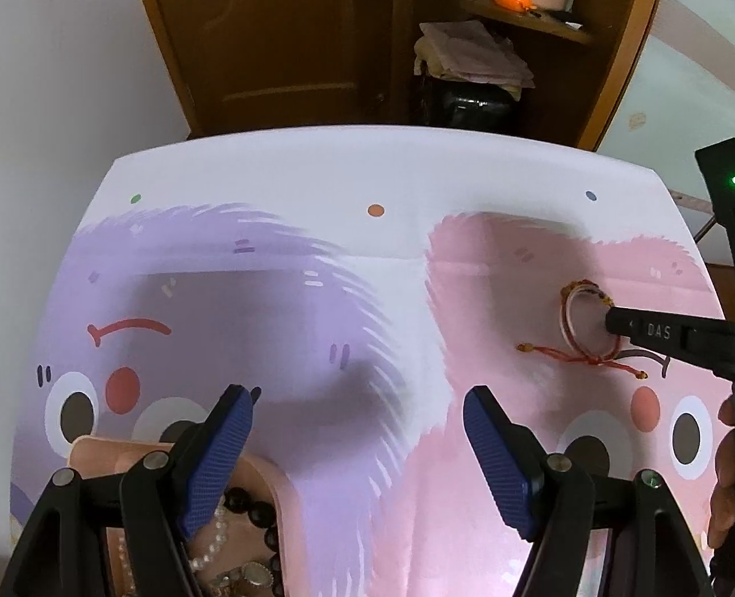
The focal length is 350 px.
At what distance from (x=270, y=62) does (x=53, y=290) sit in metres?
1.18

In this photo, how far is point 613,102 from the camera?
0.51 metres

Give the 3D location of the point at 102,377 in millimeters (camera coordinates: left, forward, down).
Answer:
(188, 192, 56)

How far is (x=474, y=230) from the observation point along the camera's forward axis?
0.25 metres

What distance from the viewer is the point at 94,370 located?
194 mm

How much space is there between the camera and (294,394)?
194 millimetres

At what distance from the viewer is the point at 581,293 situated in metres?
0.23

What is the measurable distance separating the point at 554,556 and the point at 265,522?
15.1 centimetres

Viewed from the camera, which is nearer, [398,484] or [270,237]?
[398,484]

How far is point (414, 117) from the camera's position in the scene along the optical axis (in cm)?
125.4

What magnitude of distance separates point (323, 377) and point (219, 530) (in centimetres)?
11.1

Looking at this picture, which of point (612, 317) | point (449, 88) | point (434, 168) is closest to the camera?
point (612, 317)

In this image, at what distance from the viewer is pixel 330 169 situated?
0.919ft

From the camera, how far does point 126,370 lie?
0.643 feet

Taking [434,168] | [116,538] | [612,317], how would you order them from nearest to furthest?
1. [116,538]
2. [612,317]
3. [434,168]

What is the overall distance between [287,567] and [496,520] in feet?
0.38

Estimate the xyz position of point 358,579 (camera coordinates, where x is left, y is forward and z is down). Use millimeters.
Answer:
(3, 143, 151)

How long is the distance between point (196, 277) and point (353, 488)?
0.577 feet

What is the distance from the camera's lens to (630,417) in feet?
0.59

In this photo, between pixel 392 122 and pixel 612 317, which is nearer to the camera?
pixel 612 317

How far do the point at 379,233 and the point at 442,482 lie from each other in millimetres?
169

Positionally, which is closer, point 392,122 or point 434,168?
point 434,168

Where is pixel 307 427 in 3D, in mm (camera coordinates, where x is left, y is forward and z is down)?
(33, 185, 72)
